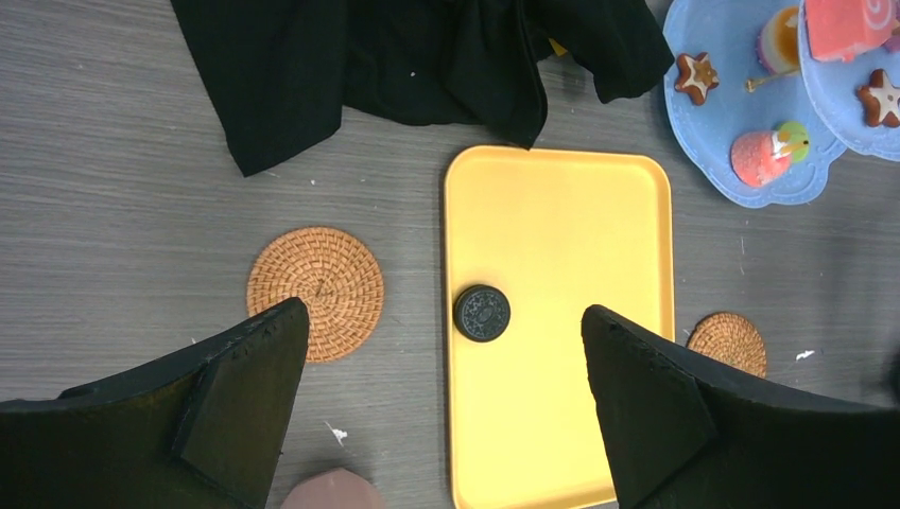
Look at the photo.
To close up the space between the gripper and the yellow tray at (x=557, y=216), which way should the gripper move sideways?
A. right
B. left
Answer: A. right
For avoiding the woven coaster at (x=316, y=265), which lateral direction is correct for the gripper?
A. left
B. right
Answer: B. right
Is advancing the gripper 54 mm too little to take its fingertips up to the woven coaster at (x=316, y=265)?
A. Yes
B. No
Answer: A. Yes
